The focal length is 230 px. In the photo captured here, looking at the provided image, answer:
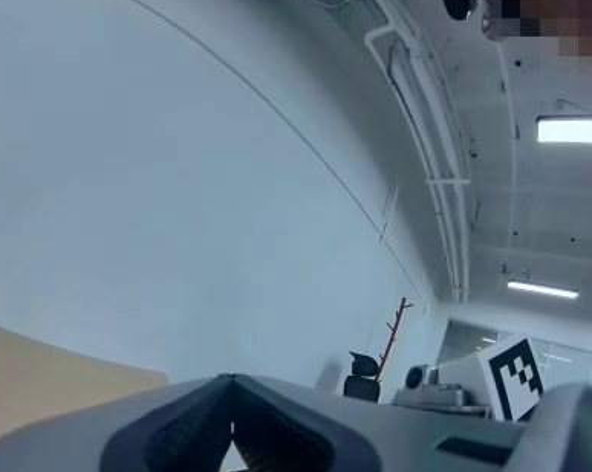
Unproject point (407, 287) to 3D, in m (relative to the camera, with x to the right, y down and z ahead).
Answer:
(1.343, 0.584, 2.734)

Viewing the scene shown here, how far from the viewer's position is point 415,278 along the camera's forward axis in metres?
2.902

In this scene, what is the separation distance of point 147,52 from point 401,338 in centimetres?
334.7

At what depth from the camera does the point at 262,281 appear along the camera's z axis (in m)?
1.092

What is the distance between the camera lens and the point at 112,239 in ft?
1.973

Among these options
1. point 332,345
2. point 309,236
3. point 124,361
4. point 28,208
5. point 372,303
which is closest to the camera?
point 28,208

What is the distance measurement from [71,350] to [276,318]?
94.9 cm

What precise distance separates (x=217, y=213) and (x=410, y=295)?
272.6 cm

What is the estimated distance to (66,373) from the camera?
1.220ft

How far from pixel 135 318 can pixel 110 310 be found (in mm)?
96

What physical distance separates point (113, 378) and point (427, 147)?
231.4cm

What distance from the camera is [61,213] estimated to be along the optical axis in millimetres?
478

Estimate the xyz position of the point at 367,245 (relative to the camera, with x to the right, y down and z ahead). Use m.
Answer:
(0.569, 0.067, 1.879)

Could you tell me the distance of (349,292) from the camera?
5.629 feet

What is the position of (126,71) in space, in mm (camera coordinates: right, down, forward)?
(-561, -634, 602)

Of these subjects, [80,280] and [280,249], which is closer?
[80,280]

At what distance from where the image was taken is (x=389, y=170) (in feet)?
7.129

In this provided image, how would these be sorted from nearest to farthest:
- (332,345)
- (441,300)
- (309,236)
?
(309,236)
(332,345)
(441,300)

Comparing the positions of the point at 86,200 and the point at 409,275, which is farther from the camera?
the point at 409,275

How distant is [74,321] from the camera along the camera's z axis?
492 millimetres

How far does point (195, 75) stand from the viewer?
0.806 meters

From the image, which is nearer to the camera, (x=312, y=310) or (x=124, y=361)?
(x=124, y=361)

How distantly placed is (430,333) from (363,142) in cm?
373.7
